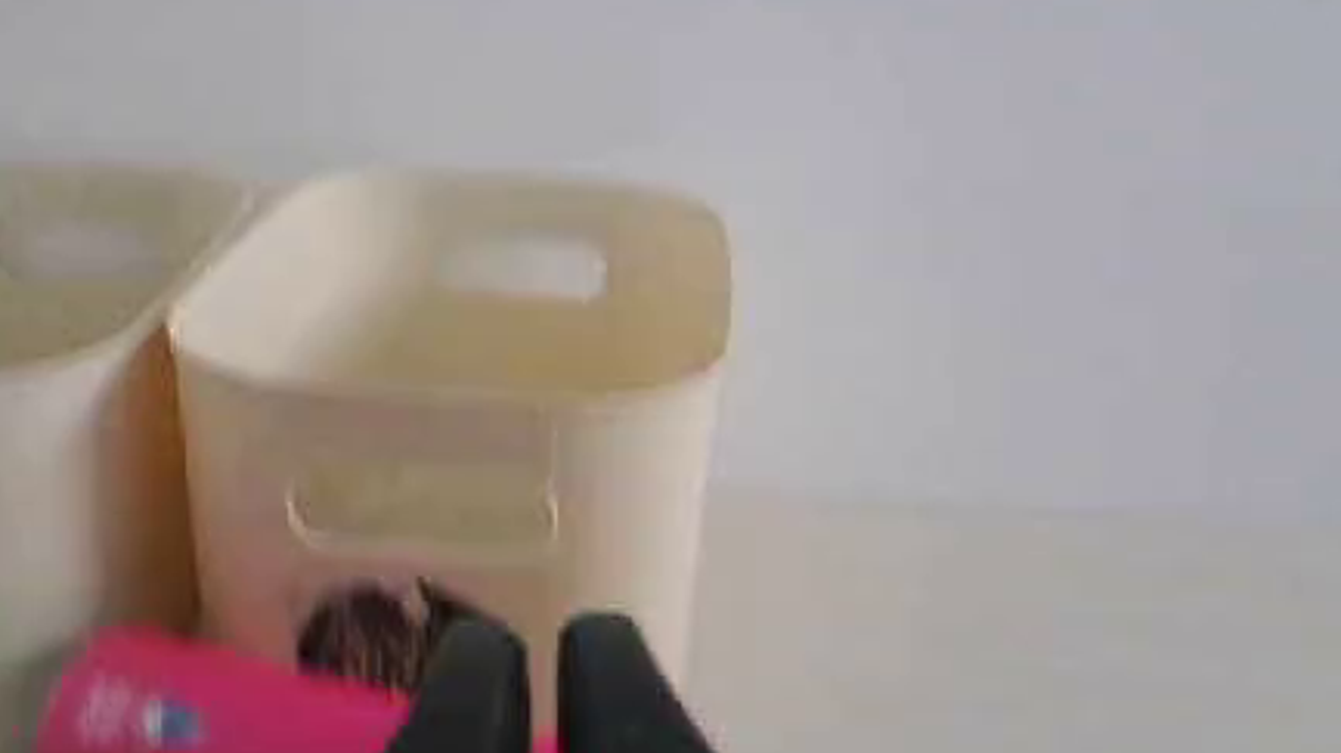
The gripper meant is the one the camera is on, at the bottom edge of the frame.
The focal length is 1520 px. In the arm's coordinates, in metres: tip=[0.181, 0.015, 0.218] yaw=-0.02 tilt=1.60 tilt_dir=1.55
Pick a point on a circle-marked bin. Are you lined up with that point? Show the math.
Circle-marked bin: pixel (422, 469)
Where the gripper would land if lowered vertically: below the image
Offset right in the image ≈ -0.030 m
Offset up in the image ≈ 0.293 m
Image right, in the arm's axes = (cos(yaw), sin(yaw)) = (cos(-0.02), sin(-0.02)) = (1.000, -0.020)
Image up, in the arm's axes = (-sin(yaw), cos(yaw)) = (0.020, 1.000)
Move = offset right · image right + offset up · image up = -0.030 · (1.000, -0.020) + 0.293 · (0.020, 1.000) = (-0.024, 0.294) m
Target = tip + move = (0.181, 0.015) + (-0.024, 0.294) = (0.157, 0.309) m
Distance to move = √((-0.024)² + 0.294²) = 0.295 m
Lined up (within 0.02 m)? 0.295 ≥ 0.02, so no
